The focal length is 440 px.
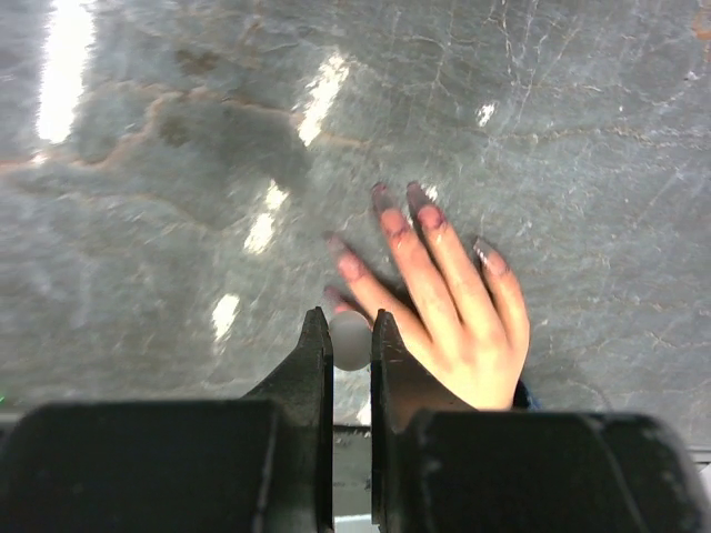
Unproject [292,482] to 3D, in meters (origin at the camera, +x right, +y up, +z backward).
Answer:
(-0.008, -0.026, -0.053)

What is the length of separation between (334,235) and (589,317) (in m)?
0.22

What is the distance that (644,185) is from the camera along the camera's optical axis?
25.2cm

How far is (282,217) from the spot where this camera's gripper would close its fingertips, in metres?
0.07

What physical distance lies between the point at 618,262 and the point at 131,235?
0.29m

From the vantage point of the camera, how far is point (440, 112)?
0.609 ft

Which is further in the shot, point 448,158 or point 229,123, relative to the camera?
point 448,158

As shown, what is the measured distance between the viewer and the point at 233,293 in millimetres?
210

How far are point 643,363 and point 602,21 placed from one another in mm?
330

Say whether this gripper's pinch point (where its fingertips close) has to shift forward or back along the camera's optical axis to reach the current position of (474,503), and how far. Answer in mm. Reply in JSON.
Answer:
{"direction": "back", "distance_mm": 116}

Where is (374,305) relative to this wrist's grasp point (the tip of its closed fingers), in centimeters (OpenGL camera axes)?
(0.8, -0.1, -7.1)

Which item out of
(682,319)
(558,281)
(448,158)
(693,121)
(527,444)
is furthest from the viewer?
(682,319)

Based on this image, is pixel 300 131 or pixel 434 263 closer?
pixel 300 131

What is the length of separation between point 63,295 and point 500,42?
0.21 meters

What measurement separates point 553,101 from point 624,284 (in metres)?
0.17

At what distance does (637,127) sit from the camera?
22.3 centimetres

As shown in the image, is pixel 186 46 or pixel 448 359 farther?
pixel 448 359

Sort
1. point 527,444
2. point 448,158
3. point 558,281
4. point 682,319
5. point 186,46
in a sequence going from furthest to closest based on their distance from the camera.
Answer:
point 682,319 > point 558,281 > point 448,158 > point 186,46 > point 527,444

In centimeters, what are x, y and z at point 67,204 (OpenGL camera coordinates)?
(-11.1, 2.4, -16.3)

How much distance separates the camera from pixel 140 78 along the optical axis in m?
0.14

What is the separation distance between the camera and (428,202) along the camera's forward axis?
207mm

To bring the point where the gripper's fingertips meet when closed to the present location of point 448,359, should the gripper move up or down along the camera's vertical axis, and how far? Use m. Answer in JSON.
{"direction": "down", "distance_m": 0.030}

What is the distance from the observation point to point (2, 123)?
141mm

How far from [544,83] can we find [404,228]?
8.9 cm

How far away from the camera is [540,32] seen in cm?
17.7

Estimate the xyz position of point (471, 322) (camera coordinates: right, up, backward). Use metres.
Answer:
(0.058, -0.029, -0.229)

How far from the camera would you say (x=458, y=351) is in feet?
0.76
